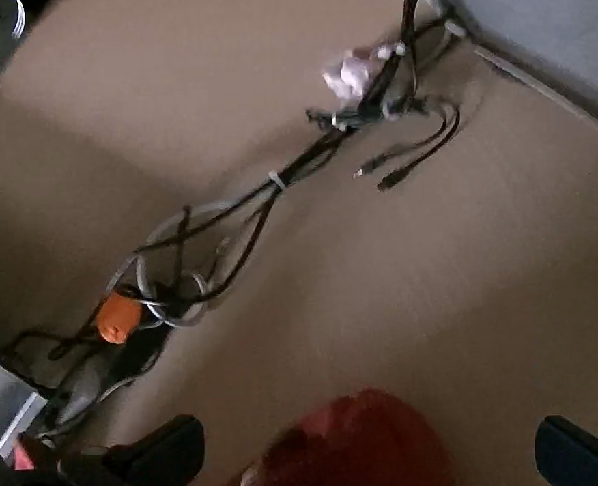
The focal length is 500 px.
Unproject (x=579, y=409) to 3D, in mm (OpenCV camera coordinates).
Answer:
(113, 67, 179)

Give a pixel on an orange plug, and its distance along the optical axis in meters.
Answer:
(117, 317), 0.489 meters

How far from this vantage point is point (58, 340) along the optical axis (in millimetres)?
551

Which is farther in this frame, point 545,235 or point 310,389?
point 310,389

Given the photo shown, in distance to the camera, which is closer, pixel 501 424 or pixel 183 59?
pixel 501 424

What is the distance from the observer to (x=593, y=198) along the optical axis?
0.755 feet

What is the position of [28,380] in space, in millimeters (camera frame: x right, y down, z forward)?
(-269, 125, 439)

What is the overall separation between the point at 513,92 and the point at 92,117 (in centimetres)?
34.2

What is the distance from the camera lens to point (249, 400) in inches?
13.52

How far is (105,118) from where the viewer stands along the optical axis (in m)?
0.42

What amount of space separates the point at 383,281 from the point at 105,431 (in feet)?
1.19

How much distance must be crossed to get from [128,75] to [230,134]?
0.346ft

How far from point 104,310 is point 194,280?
0.10 metres

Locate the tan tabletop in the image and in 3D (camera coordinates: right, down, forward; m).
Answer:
[567, 303], at (0.122, 0.026, 0.211)

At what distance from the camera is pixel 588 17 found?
6.14 inches

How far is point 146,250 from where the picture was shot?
44.1 cm

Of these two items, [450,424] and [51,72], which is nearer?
[450,424]

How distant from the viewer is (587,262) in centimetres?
21.4

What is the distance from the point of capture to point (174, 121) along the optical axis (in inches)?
17.06
